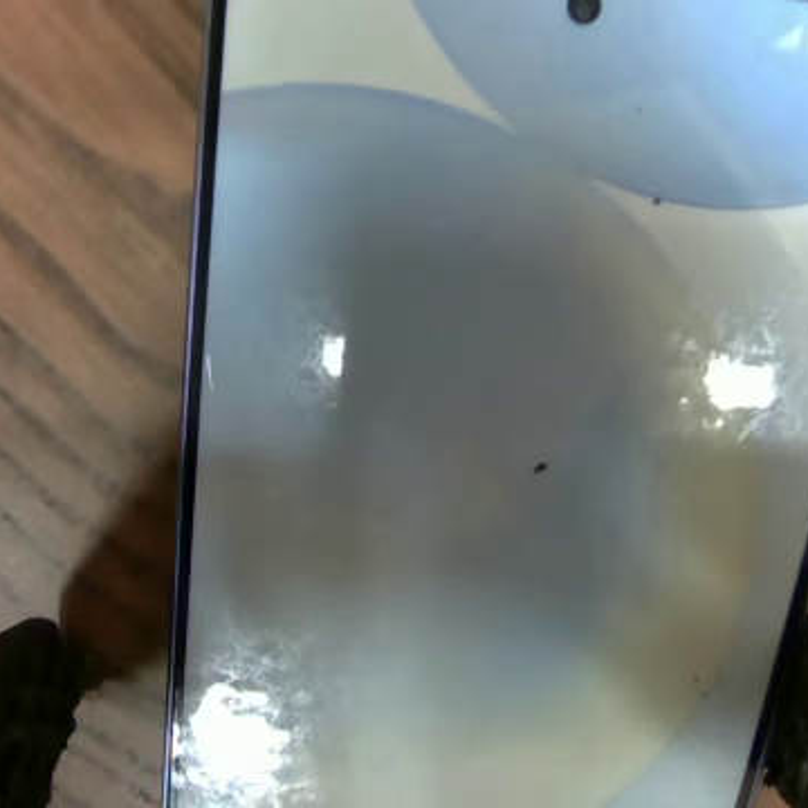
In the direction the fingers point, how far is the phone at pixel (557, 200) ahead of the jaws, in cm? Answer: 1.1 cm.
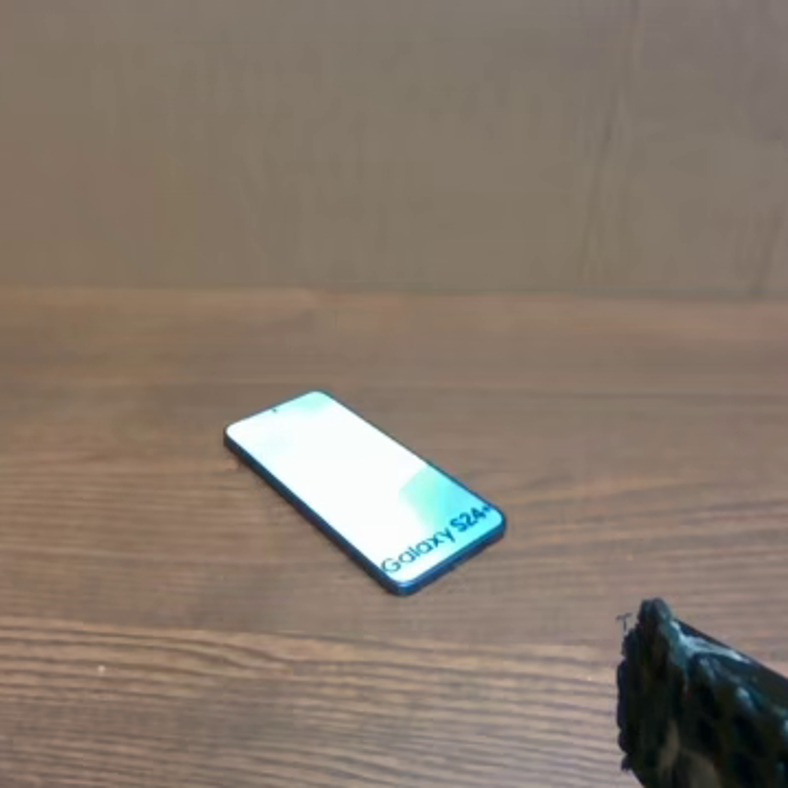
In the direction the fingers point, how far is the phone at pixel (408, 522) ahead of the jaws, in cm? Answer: 21.6 cm.
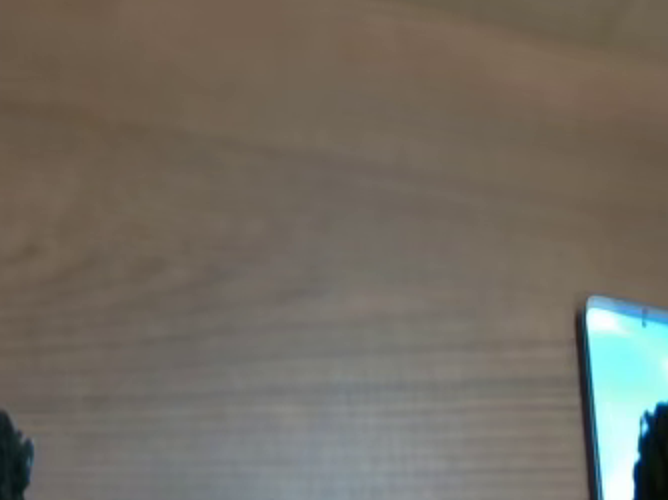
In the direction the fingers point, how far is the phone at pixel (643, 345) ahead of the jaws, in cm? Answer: 21.8 cm.
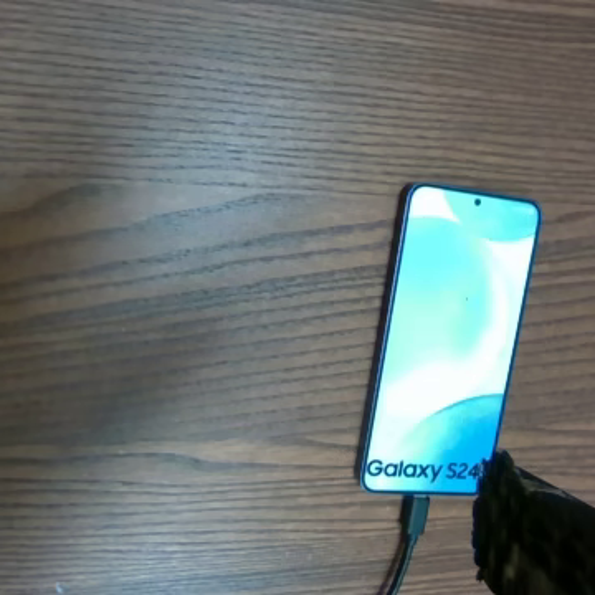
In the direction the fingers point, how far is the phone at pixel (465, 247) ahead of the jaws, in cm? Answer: 17.9 cm.
